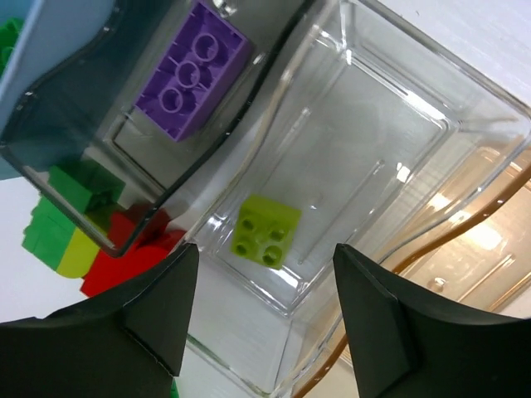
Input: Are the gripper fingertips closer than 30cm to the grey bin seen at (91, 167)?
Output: yes
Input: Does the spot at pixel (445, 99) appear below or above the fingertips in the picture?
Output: above
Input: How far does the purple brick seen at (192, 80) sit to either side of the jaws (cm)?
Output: 3.7cm left
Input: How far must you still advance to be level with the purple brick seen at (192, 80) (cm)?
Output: 7.8cm
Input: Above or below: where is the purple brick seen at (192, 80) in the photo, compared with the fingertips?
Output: above
